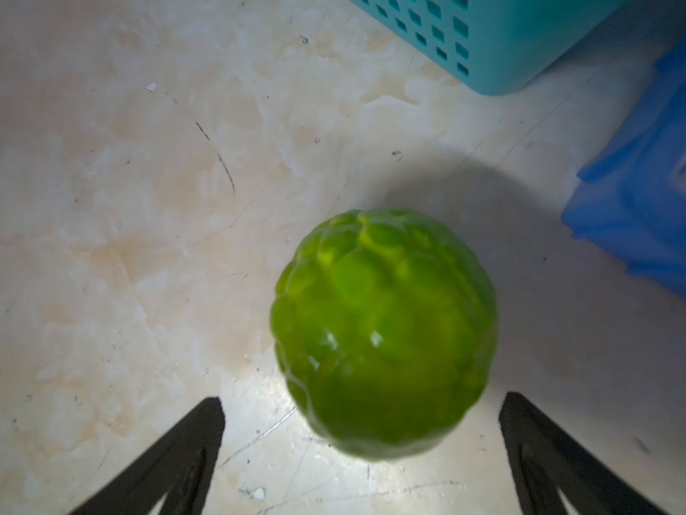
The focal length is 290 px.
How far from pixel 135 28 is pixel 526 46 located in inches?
8.90

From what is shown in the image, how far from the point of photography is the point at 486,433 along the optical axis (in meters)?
0.12

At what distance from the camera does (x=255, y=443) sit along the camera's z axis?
6.04 inches

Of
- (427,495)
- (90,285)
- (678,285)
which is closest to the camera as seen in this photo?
(678,285)

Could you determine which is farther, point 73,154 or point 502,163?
point 73,154

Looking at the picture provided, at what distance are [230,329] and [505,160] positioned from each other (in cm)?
15.8

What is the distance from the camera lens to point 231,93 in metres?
0.17

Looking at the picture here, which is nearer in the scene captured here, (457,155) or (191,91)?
(457,155)

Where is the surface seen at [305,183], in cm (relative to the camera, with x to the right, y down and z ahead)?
(-1.9, -3.6, 15.1)

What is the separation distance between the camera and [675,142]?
0.209 ft

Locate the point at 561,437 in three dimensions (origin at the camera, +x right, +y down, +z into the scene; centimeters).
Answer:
(5.8, 4.4, 7.5)

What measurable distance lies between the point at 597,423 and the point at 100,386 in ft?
0.85

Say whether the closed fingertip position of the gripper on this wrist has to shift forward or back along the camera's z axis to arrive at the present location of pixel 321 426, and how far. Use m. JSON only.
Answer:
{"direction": "back", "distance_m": 0.017}

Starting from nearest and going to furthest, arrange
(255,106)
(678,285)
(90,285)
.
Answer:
(678,285) < (255,106) < (90,285)

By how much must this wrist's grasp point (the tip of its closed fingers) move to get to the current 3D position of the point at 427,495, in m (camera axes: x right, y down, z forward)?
(0.033, 0.050, 0.034)

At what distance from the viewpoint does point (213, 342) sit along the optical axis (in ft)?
0.53

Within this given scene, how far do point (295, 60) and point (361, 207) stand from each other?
0.08 m

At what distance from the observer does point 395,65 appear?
0.460 ft

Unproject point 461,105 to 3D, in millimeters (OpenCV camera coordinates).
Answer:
(55, -66, 131)

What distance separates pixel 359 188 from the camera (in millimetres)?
143

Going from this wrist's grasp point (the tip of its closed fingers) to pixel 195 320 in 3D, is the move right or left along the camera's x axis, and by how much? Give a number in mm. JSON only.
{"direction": "left", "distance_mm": 87}

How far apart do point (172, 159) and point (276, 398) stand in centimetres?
14.1

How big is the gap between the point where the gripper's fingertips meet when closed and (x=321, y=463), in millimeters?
67

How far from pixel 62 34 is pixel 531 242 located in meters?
0.32

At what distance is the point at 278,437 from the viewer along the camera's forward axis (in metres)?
0.15

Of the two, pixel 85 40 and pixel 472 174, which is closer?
pixel 472 174

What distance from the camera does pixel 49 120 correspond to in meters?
0.20
